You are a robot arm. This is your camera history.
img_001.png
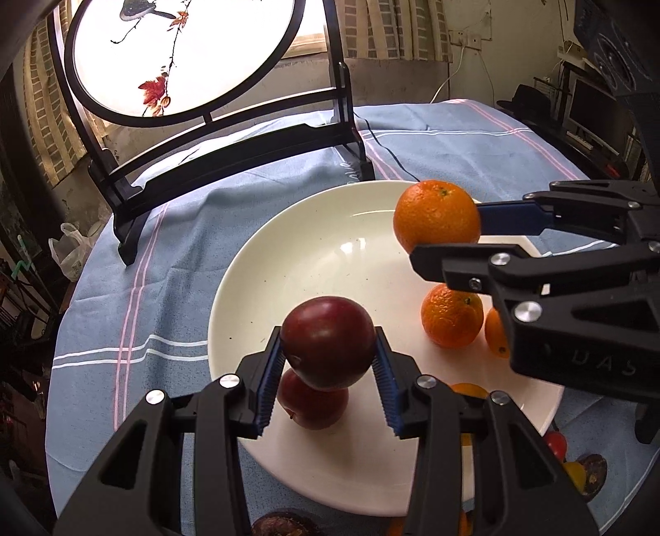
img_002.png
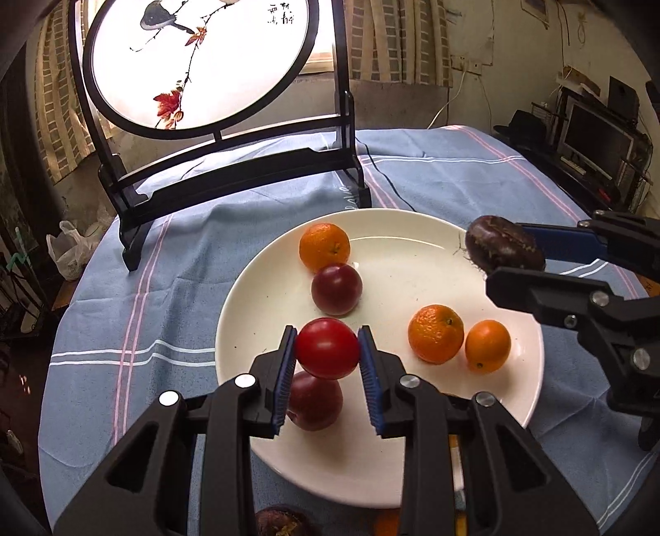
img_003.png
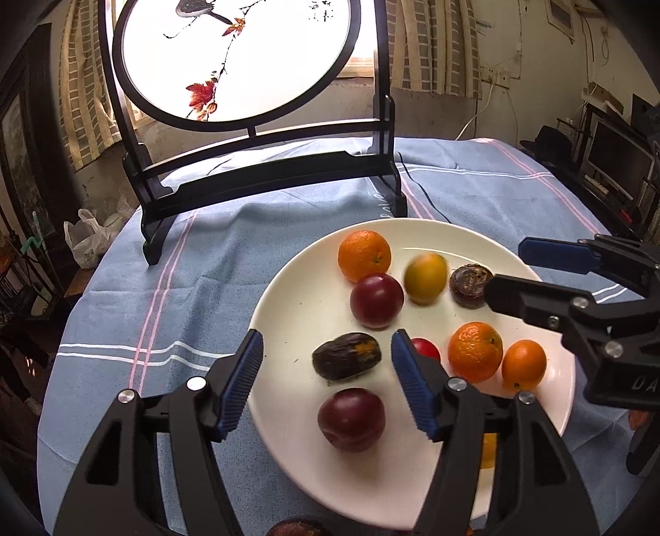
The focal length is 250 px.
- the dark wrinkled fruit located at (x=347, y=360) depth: 0.15 meters.
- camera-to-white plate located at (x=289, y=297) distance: 0.20 meters.
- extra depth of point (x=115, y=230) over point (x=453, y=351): 0.65 meters.
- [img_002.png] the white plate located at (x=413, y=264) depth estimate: 0.24 meters.
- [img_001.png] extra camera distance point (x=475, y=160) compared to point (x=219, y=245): 0.05 meters.
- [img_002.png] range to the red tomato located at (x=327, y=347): 0.10 meters.
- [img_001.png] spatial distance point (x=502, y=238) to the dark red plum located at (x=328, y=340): 0.18 meters.
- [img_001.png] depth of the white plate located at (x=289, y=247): 0.21 meters.
